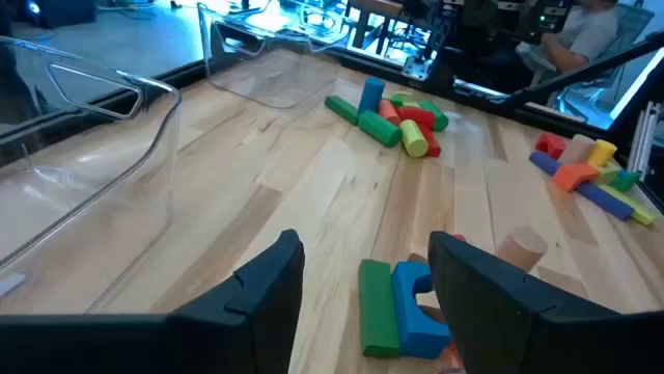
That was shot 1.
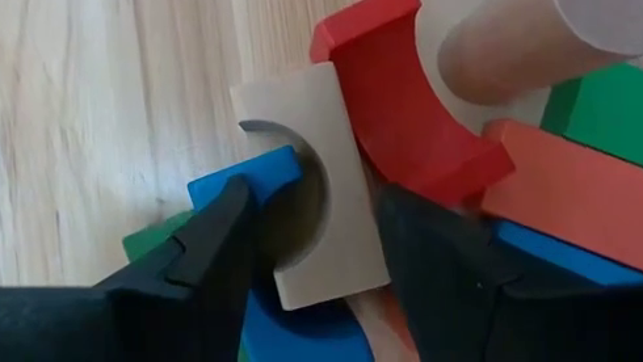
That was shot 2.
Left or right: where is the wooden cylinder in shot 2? right
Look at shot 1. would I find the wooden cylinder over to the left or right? right
